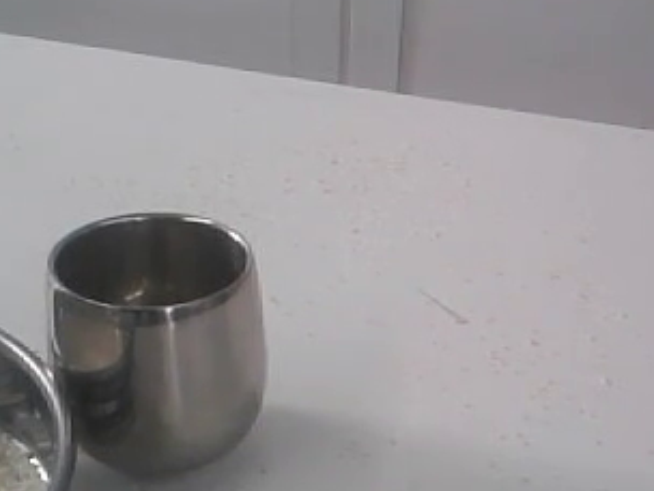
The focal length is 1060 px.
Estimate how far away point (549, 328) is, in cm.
51.7
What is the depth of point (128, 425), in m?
0.38
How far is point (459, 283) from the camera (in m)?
0.55
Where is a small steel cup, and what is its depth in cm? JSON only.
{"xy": [140, 332], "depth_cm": 35.4}
